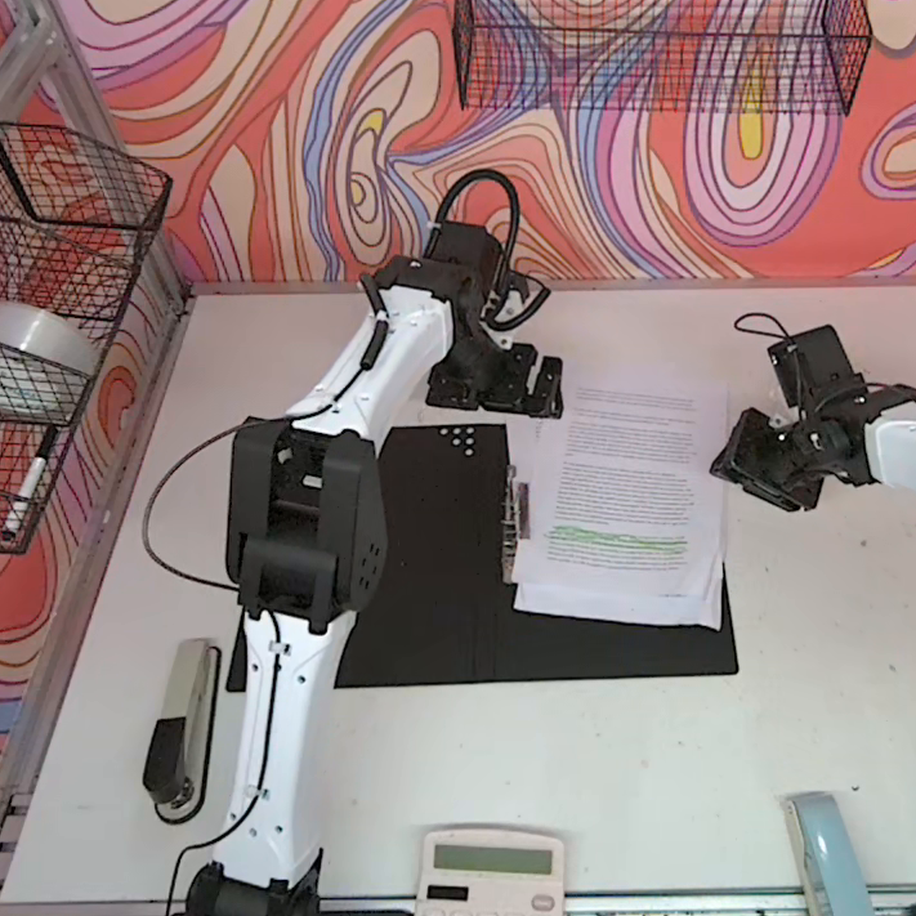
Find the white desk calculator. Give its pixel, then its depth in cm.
(491, 902), 75.5 cm
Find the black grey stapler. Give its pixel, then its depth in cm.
(174, 767), 79.7 cm
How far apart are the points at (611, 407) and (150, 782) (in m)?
0.59
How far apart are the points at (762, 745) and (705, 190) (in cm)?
65.3
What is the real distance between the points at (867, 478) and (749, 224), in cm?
55.1
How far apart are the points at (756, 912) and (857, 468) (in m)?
0.38
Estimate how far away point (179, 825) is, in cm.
81.4
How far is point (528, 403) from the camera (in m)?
0.94
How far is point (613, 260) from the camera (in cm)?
126.4
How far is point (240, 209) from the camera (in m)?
1.18
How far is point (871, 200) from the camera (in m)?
1.19
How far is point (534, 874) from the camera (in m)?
0.77
